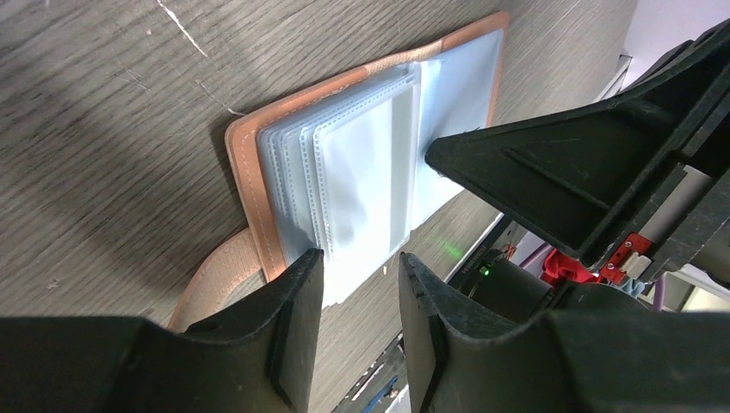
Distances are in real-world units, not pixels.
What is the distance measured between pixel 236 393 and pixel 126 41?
0.08 m

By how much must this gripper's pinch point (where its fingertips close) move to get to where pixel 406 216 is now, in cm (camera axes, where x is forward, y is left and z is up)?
(3.6, -2.3, 1.4)

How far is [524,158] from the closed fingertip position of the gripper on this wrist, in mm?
82

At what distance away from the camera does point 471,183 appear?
0.559 feet

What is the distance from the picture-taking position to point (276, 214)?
0.431ft

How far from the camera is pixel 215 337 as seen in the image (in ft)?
0.22

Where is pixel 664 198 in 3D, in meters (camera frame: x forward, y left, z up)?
(0.131, -0.106, 0.004)

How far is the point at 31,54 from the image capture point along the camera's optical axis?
0.237 feet

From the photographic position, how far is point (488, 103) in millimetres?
210

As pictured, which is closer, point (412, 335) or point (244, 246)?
point (412, 335)

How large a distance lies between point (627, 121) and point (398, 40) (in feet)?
0.31

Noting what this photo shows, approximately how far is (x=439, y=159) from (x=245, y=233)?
0.307 feet

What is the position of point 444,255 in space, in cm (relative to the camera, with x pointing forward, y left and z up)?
(28.8, -6.2, -3.6)

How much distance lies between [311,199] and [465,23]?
0.361 feet

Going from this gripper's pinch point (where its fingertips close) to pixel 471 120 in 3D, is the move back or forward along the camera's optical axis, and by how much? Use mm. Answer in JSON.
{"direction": "forward", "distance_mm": 49}

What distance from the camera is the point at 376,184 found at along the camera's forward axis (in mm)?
151

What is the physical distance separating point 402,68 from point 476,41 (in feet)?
0.17

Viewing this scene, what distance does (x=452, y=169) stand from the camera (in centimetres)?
17.3

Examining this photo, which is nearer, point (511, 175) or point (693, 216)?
point (693, 216)

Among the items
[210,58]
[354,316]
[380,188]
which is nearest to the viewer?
[210,58]

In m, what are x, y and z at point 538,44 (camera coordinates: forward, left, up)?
(0.231, -0.109, 0.103)

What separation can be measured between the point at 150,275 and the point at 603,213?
16.6cm

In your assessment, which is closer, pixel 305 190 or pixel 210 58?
pixel 210 58

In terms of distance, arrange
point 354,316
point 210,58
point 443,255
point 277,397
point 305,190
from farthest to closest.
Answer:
point 443,255 > point 354,316 > point 305,190 > point 210,58 > point 277,397

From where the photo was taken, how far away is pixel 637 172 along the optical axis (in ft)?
0.47

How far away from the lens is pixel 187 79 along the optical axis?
95 mm

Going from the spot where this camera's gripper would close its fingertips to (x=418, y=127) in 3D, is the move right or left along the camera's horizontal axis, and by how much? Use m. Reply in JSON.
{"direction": "right", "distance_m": 0.026}
